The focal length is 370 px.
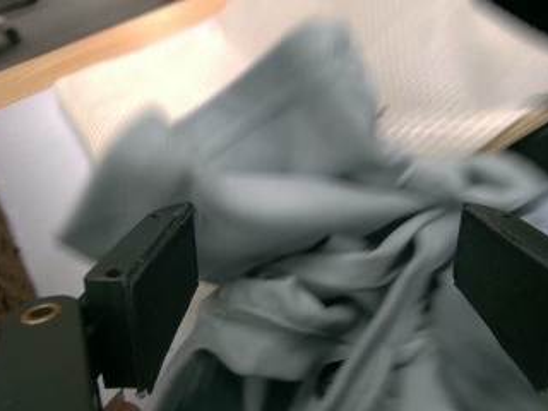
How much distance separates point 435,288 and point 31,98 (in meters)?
0.338

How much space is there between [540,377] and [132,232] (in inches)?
3.46

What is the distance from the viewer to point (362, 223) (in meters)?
0.106

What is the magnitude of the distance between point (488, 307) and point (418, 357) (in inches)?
1.55

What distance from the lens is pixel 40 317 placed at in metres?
0.065

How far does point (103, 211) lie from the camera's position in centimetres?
12.0

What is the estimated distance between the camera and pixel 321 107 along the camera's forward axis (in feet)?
0.416

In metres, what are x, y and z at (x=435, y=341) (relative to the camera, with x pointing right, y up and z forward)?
(0.050, -0.042, 0.112)

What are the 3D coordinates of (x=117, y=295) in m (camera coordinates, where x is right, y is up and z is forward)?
(-0.027, -0.016, 0.065)

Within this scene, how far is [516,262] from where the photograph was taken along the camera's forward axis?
2.89 inches

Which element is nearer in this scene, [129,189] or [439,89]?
[129,189]

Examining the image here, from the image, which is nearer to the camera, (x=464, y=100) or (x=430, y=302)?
(x=430, y=302)

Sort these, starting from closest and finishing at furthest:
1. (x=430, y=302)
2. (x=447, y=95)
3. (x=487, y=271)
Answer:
(x=487, y=271)
(x=430, y=302)
(x=447, y=95)

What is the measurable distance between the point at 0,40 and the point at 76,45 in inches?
55.38

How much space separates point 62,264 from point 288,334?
0.162m

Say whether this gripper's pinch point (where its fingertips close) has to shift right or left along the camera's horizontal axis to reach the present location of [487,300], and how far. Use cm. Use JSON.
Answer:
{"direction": "right", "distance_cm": 3.5}

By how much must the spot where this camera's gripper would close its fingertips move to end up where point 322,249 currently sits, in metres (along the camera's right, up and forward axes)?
(0.001, -0.006, 0.002)

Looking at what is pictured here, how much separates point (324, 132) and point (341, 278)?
0.051 metres

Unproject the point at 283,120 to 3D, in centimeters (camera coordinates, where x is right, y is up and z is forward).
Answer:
(0.3, 3.0, 13.3)

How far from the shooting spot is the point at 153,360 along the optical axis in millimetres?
74

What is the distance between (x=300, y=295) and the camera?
4.38 inches

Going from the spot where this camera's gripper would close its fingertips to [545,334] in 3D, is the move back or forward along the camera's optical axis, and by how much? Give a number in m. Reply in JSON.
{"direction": "back", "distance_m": 0.047}

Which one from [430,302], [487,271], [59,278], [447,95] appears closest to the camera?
[487,271]

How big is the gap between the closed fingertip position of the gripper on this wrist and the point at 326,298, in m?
0.022

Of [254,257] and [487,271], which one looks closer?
[487,271]

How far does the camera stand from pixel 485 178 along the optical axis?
0.354 ft

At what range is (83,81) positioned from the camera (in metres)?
0.318
